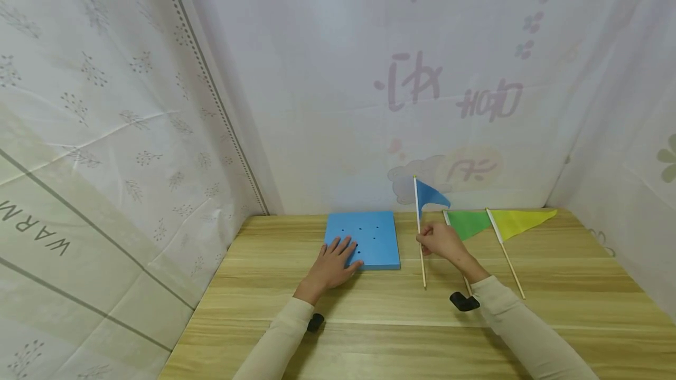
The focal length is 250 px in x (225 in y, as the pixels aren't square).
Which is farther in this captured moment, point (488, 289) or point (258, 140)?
point (258, 140)

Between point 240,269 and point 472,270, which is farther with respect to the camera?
point 240,269

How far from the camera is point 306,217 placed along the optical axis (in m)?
0.808

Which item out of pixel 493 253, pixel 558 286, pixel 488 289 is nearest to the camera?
pixel 488 289

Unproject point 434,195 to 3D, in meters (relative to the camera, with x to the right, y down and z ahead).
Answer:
(0.252, 0.018, 0.692)

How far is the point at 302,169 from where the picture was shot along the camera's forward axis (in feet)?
2.200

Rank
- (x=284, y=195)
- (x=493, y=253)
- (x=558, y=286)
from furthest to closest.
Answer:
1. (x=284, y=195)
2. (x=493, y=253)
3. (x=558, y=286)

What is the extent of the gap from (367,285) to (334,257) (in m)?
0.111

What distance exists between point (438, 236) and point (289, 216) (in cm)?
48.5

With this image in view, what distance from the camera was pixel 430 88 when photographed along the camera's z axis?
1.737 ft

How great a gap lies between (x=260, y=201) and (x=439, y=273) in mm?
575

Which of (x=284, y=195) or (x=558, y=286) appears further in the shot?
(x=284, y=195)

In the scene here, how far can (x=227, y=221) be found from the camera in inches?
27.89

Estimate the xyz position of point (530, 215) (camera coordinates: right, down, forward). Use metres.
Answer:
(0.532, 0.083, 0.710)

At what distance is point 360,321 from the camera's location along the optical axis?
21.01 inches

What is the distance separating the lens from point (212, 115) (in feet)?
1.926

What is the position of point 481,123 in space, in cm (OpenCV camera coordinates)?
(32.4, -17.4, 58.6)

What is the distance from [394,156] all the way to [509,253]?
0.402 metres

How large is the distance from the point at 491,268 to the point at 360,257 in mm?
320

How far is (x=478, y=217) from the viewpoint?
73.7cm

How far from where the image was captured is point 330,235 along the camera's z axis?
2.306ft

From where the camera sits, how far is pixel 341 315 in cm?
54.9

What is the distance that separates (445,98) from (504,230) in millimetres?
433
